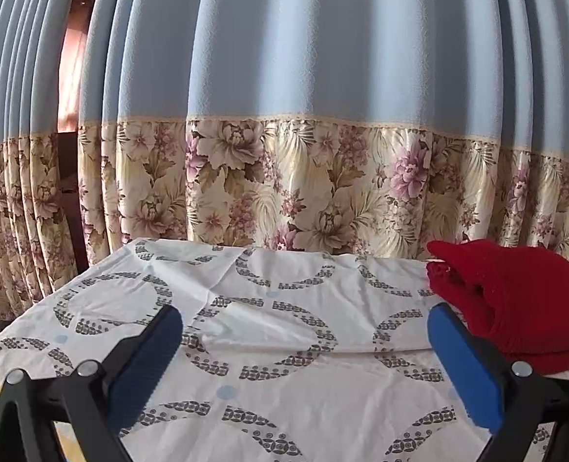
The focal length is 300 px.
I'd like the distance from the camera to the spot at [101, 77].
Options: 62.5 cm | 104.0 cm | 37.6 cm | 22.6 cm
62.5 cm
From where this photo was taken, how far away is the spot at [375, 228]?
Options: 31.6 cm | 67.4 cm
67.4 cm
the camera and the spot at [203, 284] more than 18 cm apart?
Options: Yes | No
Yes
